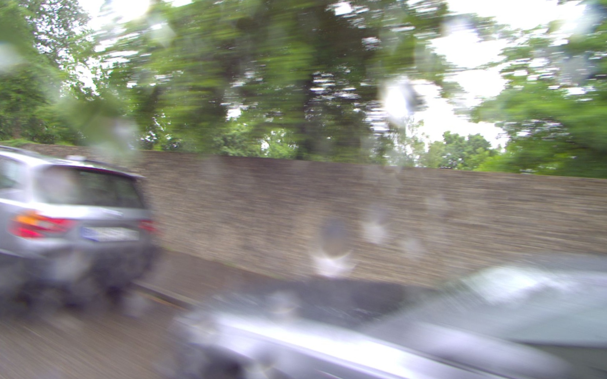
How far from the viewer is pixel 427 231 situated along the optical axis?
18.0ft

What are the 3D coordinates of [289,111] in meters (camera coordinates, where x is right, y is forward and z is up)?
(-0.18, 4.76, 0.98)

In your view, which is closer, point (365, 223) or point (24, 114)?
point (365, 223)

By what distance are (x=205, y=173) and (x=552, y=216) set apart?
6101mm

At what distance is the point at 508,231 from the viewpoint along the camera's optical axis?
5.03 meters

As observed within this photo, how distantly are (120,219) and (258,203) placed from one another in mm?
3374

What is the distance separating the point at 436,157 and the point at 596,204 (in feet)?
151

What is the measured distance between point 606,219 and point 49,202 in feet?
20.4

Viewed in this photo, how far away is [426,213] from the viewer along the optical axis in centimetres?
551

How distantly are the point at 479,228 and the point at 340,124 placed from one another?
4247mm

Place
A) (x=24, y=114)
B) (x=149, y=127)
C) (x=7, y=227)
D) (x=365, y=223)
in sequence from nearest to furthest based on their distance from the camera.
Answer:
(x=7, y=227), (x=365, y=223), (x=149, y=127), (x=24, y=114)

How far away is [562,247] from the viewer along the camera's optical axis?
4.73 meters

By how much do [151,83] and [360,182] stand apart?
137 inches

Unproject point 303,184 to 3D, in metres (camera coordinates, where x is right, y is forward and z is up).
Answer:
(-0.01, 6.63, 0.08)

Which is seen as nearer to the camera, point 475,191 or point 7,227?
point 7,227

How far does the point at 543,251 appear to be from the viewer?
4.82m

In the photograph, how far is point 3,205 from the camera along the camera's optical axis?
3.19 metres

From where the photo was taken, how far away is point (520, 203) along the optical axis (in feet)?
16.5

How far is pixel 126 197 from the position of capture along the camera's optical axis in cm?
385

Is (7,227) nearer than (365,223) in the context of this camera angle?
Yes

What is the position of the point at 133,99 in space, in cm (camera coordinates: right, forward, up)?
(-382, 805, 195)

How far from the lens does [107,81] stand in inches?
280

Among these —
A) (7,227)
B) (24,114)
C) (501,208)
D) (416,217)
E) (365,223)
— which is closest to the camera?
(7,227)
